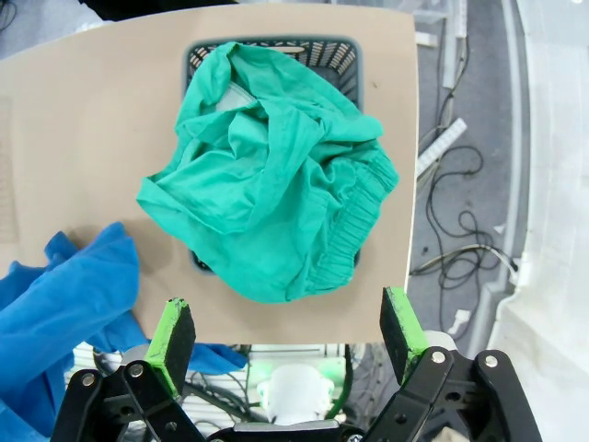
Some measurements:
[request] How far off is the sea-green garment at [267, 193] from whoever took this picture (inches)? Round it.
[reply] Approx. 11 in.
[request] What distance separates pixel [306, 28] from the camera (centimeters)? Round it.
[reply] Approx. 47 cm.
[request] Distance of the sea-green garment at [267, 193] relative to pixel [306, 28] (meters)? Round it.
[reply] Approx. 0.35 m.
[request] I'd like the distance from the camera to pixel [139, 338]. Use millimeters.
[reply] Approx. 579 mm.
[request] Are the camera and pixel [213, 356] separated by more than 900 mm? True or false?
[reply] False.
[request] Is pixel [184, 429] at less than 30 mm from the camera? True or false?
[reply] False.
